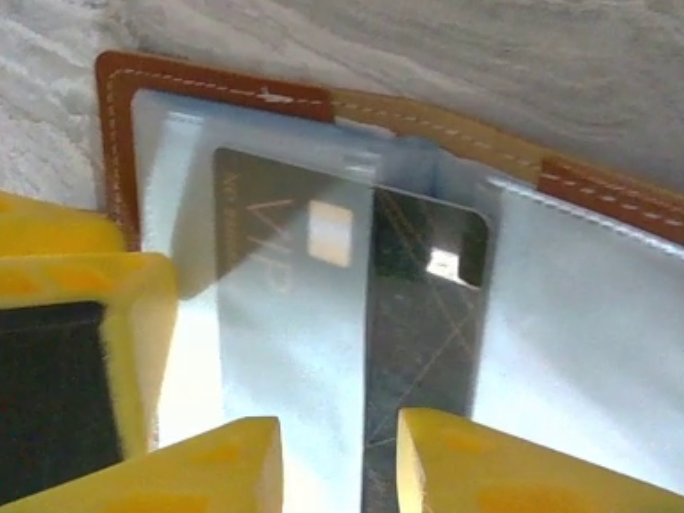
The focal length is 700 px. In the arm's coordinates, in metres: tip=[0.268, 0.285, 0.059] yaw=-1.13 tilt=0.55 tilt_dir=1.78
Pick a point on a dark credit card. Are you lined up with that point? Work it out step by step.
Dark credit card: pixel (427, 342)
Going straight down, the gripper lands at: (437, 333)
Error right in the picture: about -0.002 m
Error up in the picture: about -0.002 m
Picture right, in the arm's axes = (cos(yaw), sin(yaw)) = (cos(-1.13), sin(-1.13)) = (0.427, -0.904)
Picture up, in the arm's axes = (-sin(yaw), cos(yaw)) = (0.904, 0.427)
Move = error right * picture right + error up * picture up = -0.002 * (0.427, -0.904) + (-0.002) * (0.904, 0.427) = (-0.003, 0.001) m
New position = tip + move = (0.268, 0.285) + (-0.003, 0.001) = (0.265, 0.286) m
Distance to move = sqrt((-0.003)^2 + 0.001^2) = 0.003 m
Lined up (within 0.02 m)? 0.003 < 0.02, so yes
